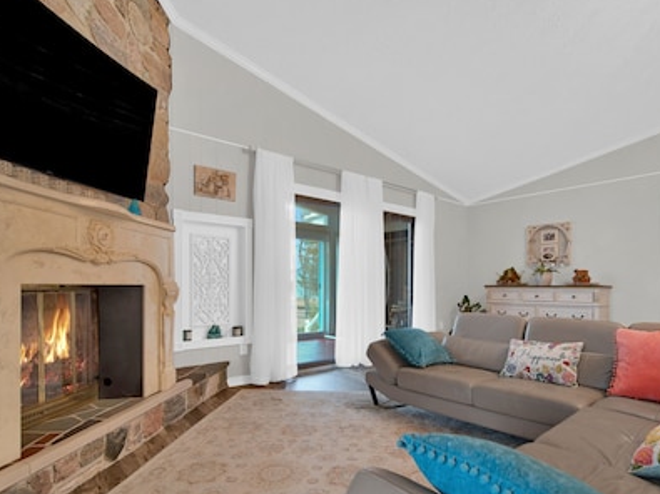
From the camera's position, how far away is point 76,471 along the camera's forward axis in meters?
2.08

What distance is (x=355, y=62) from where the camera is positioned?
3992 millimetres

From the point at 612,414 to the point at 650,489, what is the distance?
2.75 feet

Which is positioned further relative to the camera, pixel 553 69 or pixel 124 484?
pixel 553 69

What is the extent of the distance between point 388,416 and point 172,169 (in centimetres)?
280

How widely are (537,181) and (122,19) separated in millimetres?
5223

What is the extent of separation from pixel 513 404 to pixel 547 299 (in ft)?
11.0

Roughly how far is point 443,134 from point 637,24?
6.93 feet

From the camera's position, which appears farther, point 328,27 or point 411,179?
point 411,179

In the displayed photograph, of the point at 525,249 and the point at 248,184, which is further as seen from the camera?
the point at 525,249

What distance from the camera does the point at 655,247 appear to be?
4.64 m

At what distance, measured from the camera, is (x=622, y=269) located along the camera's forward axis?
4893 millimetres

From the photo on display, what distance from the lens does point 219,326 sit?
160 inches

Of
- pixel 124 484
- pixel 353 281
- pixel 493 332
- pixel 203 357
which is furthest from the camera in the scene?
pixel 353 281

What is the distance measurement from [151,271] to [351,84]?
8.89 ft

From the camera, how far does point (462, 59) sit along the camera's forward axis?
3.75 metres

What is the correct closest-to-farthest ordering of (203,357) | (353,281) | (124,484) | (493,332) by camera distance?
(124,484) → (493,332) → (203,357) → (353,281)

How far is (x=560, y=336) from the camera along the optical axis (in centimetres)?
281

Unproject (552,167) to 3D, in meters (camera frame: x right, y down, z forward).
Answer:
(3.11, -1.09, 5.58)

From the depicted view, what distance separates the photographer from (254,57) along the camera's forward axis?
420 centimetres

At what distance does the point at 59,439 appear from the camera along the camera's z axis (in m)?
2.09

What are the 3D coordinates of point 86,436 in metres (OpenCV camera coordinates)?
(-1.23, 0.98, 2.15)

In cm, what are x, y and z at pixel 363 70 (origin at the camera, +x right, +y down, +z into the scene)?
(35, -168, 409)
